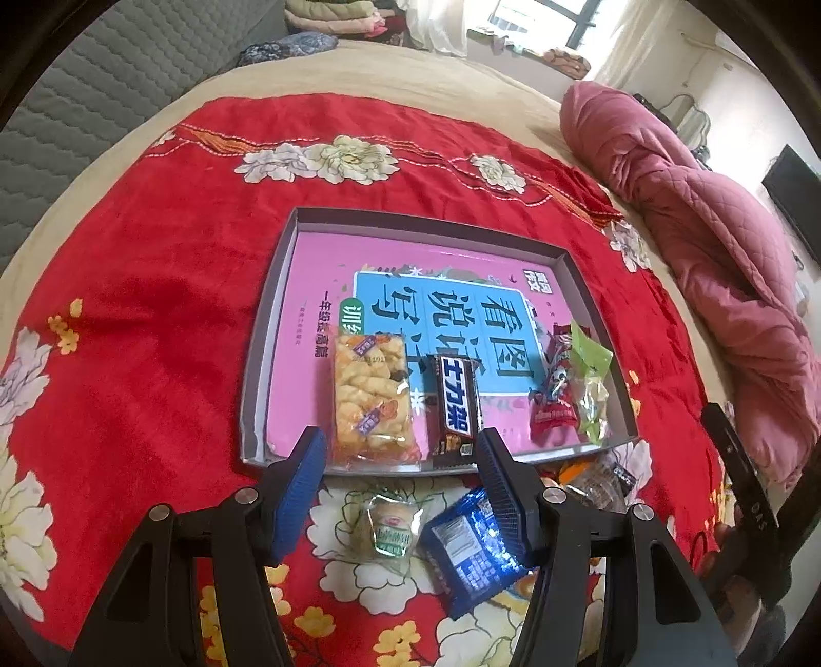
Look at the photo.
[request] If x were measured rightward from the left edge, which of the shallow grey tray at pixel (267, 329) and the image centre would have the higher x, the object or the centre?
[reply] the centre
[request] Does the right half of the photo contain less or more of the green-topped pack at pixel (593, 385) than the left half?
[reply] more
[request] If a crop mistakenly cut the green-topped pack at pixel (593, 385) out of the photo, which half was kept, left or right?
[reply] left
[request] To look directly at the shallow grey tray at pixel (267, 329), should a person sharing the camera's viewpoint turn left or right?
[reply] left
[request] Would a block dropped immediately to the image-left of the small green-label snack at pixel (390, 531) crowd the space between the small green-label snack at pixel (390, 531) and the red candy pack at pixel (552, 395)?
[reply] no
